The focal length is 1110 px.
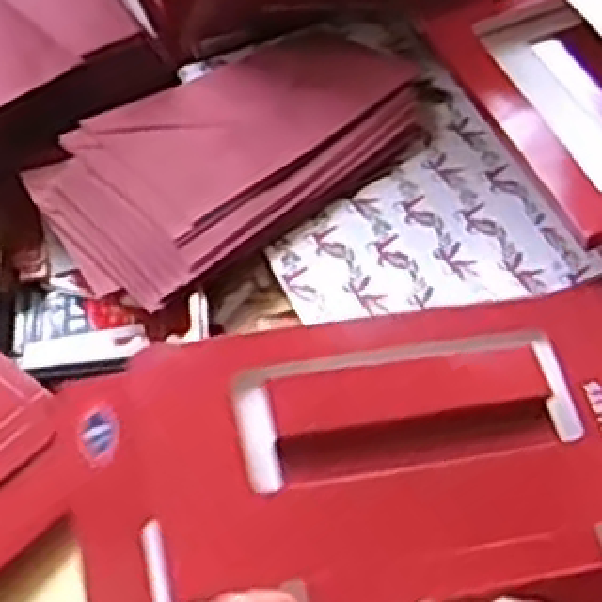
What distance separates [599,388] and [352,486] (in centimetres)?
12.0

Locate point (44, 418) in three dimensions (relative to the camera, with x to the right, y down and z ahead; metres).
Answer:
(-0.116, 0.054, 0.511)

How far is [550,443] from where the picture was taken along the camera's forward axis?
1.548 feet

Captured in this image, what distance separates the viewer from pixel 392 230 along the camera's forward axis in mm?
590

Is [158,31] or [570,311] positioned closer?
[570,311]

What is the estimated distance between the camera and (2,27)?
2.075 ft

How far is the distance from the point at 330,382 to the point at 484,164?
7.95 inches

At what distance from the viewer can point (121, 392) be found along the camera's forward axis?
47.5cm

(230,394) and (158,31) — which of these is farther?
(158,31)

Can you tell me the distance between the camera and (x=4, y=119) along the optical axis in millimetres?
588

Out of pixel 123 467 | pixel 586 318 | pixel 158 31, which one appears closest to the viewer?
pixel 123 467

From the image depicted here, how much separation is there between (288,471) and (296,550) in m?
0.035

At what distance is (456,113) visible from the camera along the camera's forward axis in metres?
0.645

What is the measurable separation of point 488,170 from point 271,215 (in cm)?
12.6

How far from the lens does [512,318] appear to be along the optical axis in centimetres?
50.6

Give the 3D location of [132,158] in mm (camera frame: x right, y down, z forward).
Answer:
(-88, -75, 599)

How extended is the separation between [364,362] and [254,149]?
17.7 centimetres

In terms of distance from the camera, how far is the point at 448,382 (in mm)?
477

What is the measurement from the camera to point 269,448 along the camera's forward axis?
45.4cm

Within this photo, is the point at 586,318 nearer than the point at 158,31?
Yes

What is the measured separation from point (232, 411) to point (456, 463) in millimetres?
98

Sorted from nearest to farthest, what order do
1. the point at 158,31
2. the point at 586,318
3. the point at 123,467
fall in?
the point at 123,467 → the point at 586,318 → the point at 158,31

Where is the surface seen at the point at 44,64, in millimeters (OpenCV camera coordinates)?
(-138, -127, 620)
